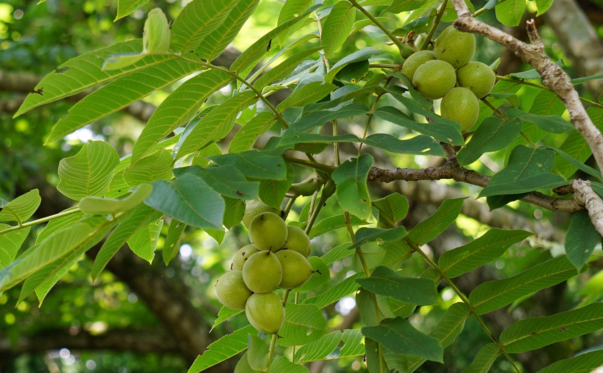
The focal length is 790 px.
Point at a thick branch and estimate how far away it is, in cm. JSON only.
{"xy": [466, 178], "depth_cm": 66.3}
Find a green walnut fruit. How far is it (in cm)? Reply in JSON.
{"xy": [461, 107], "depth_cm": 66.7}
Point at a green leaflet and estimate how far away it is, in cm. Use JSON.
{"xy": [86, 74], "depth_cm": 59.2}
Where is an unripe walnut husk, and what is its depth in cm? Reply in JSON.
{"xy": [262, 272], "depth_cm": 63.2}
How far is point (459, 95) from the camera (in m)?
0.670
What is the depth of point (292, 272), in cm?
64.9
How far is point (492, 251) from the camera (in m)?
0.688
